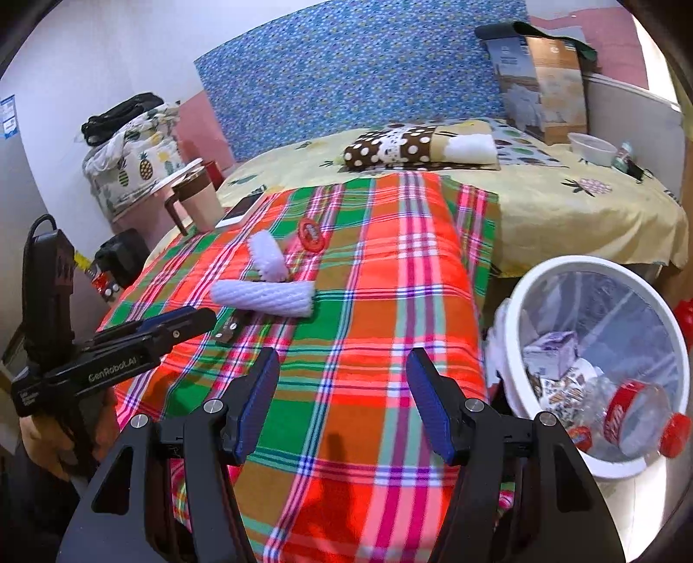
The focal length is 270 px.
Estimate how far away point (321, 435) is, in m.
0.17
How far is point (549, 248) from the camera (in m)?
0.47
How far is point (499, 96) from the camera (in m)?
0.94
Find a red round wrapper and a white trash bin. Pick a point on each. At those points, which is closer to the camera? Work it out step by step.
Red round wrapper: pixel (311, 234), depth ≈ 33.3 cm
White trash bin: pixel (519, 303), depth ≈ 19.8 cm
Comparison: 19.8 < 33.3
Answer: white trash bin
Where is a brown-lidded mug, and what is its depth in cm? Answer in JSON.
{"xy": [197, 197], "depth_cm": 47.8}
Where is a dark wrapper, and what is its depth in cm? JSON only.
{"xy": [229, 328], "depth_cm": 26.3}
